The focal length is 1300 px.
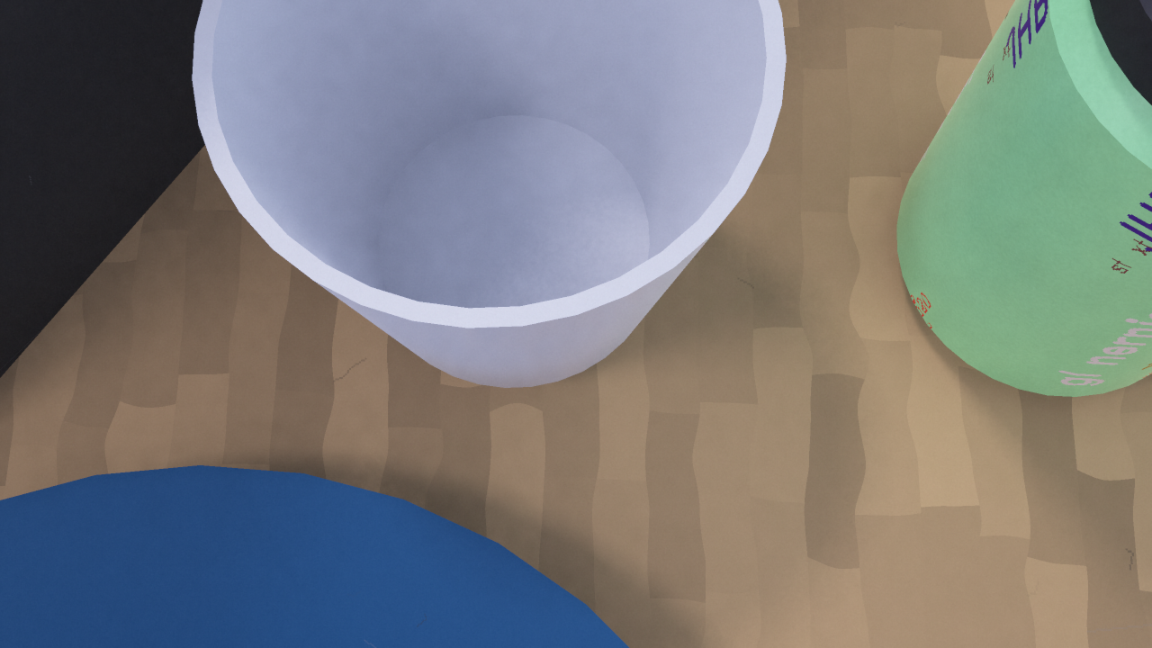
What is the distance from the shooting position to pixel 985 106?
214mm

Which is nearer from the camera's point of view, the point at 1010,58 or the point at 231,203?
the point at 1010,58

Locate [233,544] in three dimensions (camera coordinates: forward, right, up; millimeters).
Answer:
(241, -64, -41)

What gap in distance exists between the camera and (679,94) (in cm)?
24.3

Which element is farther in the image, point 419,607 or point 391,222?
point 391,222

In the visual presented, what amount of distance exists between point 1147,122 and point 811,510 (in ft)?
0.367

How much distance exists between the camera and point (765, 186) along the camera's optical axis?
284mm

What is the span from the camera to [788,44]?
29.4cm

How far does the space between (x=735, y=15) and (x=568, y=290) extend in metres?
0.079

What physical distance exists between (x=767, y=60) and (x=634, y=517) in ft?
0.337

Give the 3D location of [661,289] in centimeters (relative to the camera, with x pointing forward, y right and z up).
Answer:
(21.3, 1.4, 0.6)

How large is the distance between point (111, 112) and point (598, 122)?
3.86 inches

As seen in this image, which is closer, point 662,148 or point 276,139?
point 276,139

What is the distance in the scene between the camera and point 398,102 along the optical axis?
0.868ft

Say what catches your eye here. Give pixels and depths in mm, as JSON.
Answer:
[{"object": "cup", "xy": [490, 158], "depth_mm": 281}]

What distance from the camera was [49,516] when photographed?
9.41 inches

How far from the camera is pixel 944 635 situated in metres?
0.255

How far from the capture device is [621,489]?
0.864 feet
